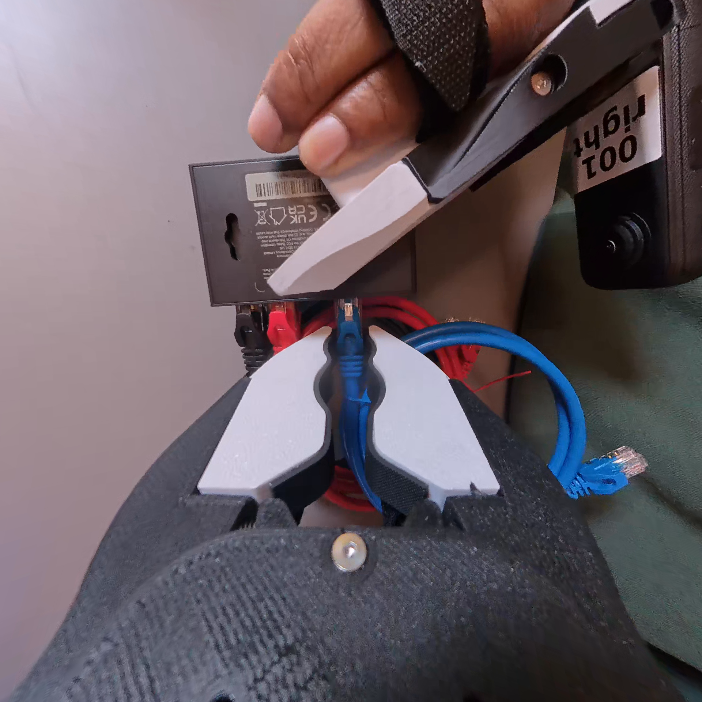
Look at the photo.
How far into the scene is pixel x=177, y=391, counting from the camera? 147 mm
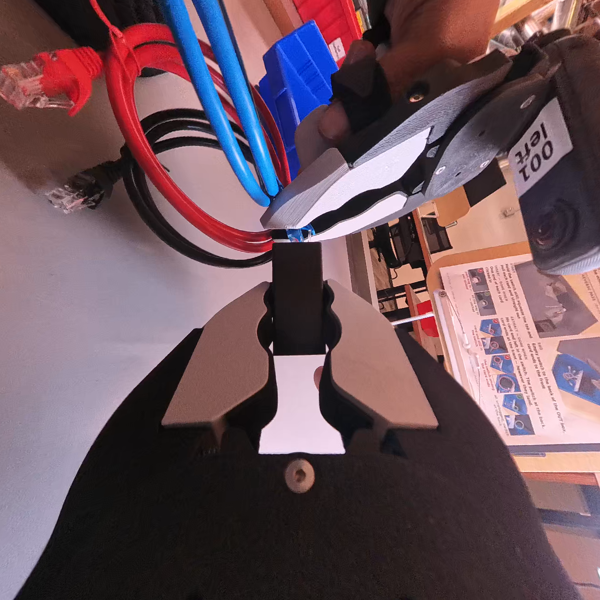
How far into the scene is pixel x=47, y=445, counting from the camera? 112 mm
